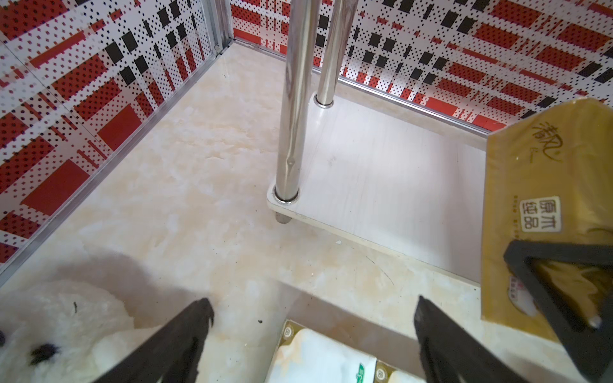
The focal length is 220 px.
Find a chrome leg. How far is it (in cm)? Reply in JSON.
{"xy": [298, 19], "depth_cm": 9.5}
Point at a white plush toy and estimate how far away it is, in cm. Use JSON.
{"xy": [69, 334], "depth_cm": 16.0}
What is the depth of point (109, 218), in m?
0.26
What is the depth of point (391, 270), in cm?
29.1
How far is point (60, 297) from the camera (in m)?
0.17
